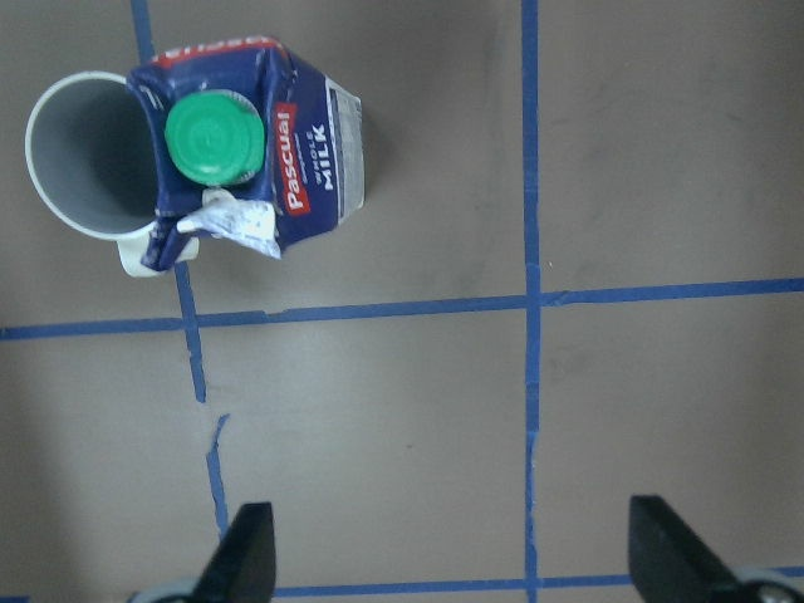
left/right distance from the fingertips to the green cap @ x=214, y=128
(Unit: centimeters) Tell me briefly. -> Approximately 7.6 centimetres to the left.
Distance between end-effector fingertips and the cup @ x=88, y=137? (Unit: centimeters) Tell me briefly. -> 30.7 centimetres.
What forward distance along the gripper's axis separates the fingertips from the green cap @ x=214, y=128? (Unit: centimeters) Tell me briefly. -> Still 4.8 centimetres.
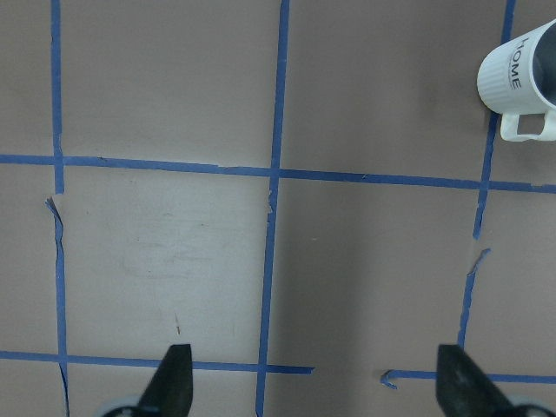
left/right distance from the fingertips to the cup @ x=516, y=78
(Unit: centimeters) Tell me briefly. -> Approximately 20.3 centimetres to the right.
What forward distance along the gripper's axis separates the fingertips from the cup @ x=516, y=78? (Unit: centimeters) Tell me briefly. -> Still 23.0 centimetres.
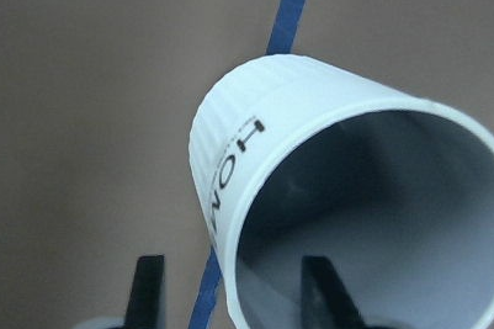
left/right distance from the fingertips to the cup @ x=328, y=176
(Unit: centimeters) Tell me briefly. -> Approximately 4.7 centimetres to the right.
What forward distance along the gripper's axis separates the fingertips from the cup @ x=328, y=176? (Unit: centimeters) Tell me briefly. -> Still 8.6 centimetres.
